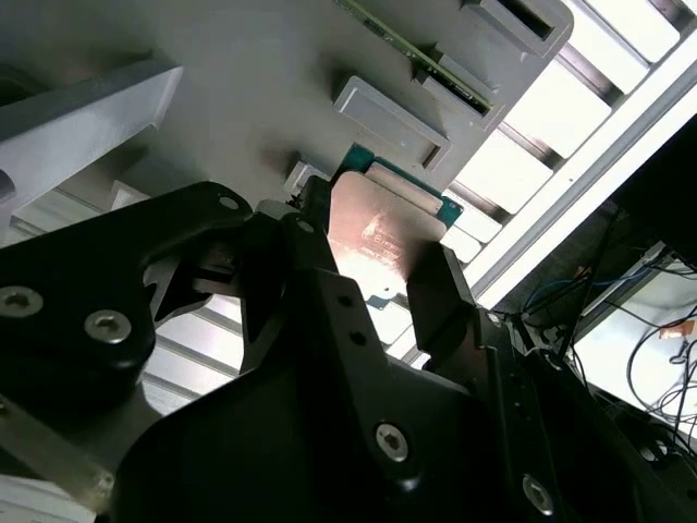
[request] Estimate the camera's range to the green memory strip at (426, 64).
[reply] 181 mm
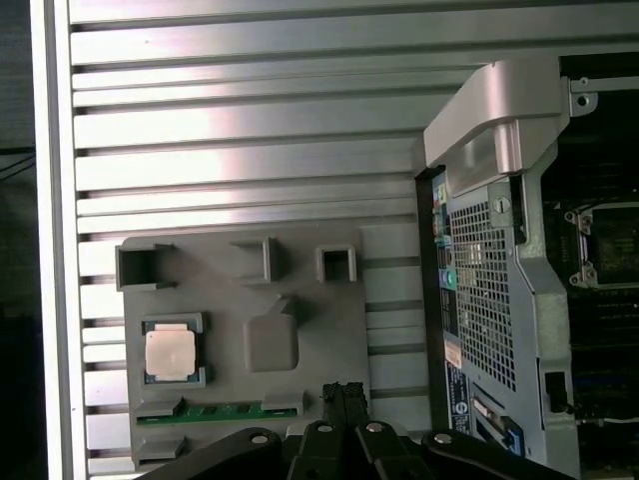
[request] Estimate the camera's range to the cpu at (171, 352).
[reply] 341 mm
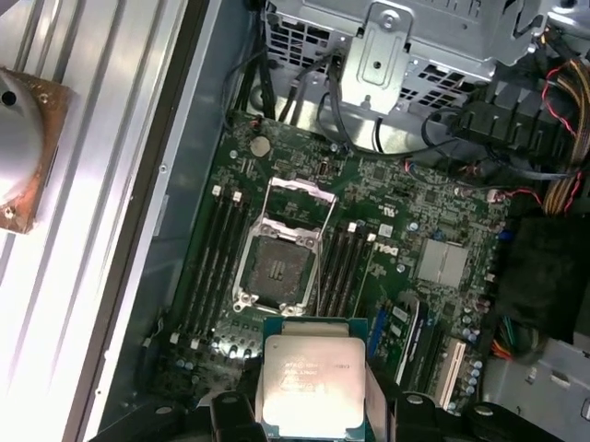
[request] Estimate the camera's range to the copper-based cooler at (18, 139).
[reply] 339 mm
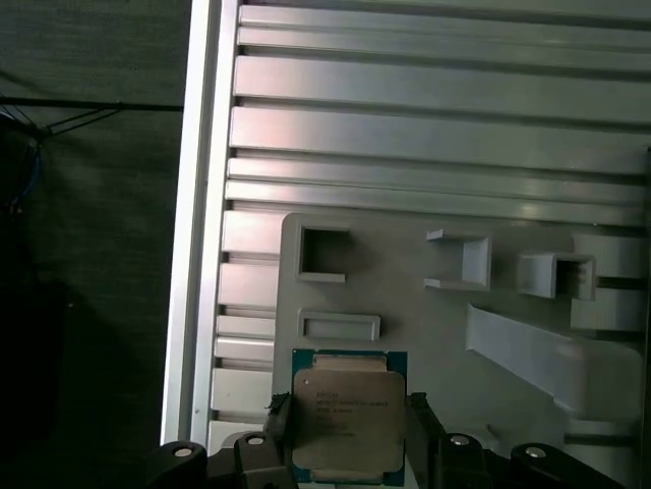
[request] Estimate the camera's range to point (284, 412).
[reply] 137 mm
